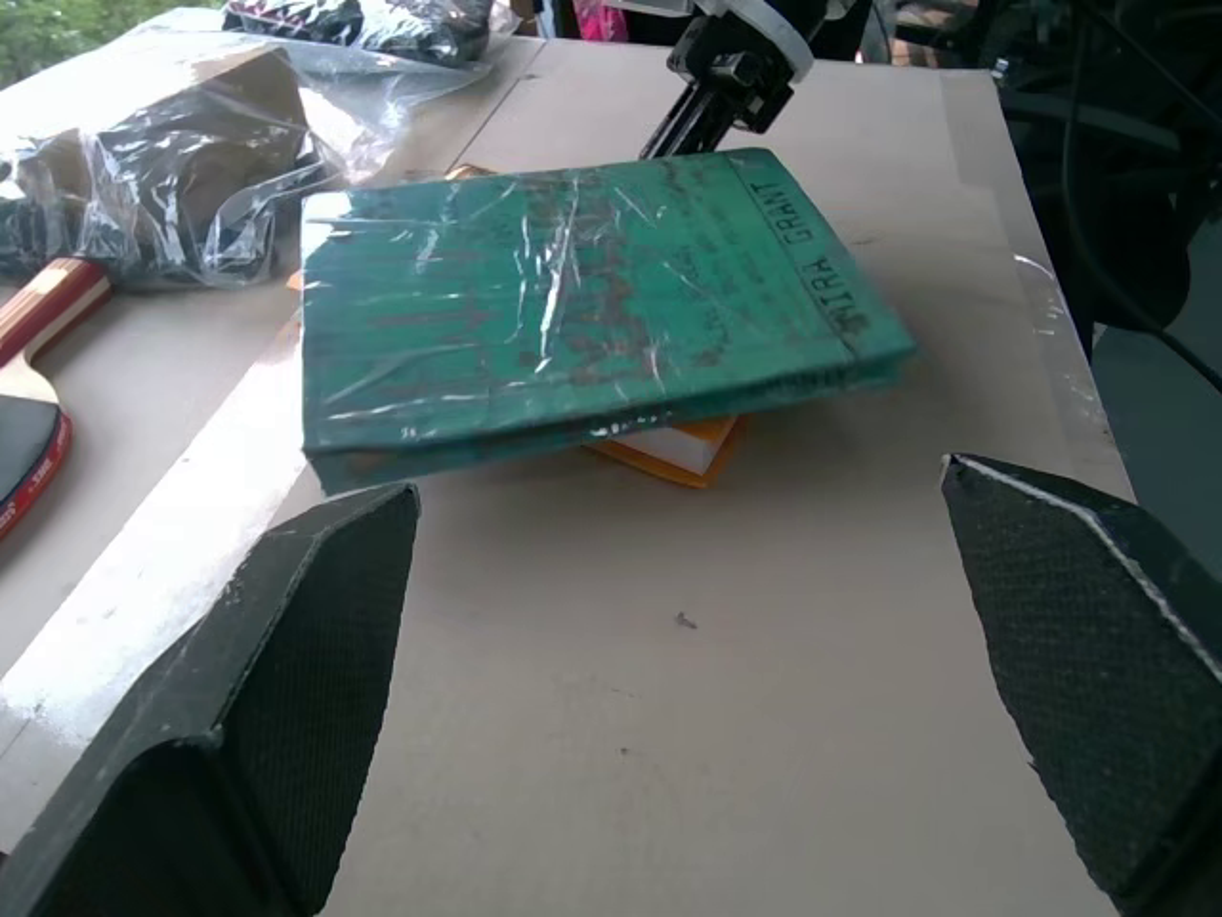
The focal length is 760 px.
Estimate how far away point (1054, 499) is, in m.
0.077
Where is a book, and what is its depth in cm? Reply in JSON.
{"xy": [571, 304], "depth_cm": 29.4}
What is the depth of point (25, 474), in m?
0.312
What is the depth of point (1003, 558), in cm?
8.7
